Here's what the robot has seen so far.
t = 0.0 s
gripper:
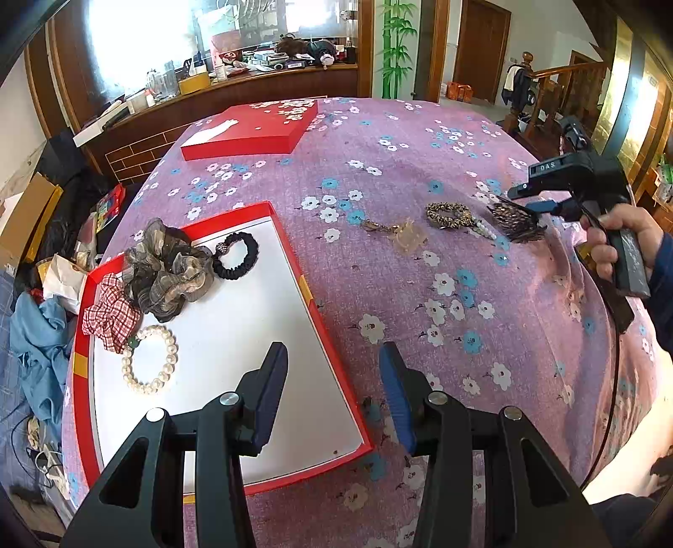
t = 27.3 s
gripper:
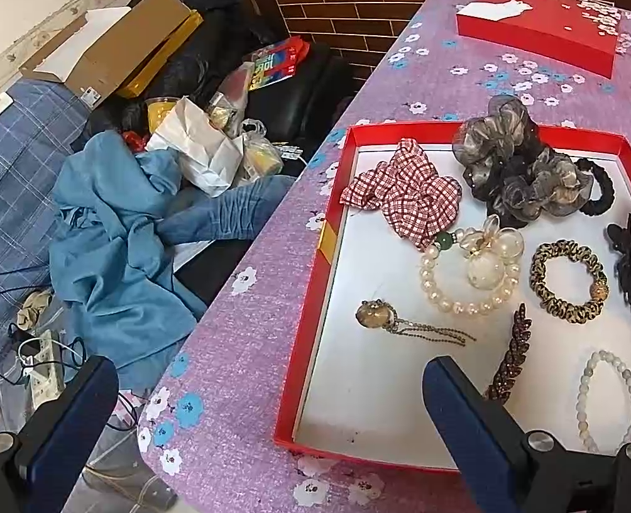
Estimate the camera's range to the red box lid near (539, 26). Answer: Estimated at 38.3 cm.
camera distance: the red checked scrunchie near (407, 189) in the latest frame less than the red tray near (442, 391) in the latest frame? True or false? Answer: false
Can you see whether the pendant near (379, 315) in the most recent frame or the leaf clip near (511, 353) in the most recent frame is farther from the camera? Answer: It would be the pendant.
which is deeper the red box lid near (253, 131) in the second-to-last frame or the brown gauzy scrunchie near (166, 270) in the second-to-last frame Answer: It would be the red box lid.
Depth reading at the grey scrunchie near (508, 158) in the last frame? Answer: Around 23.7 cm.
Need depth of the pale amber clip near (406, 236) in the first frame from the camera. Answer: 28.2 cm.
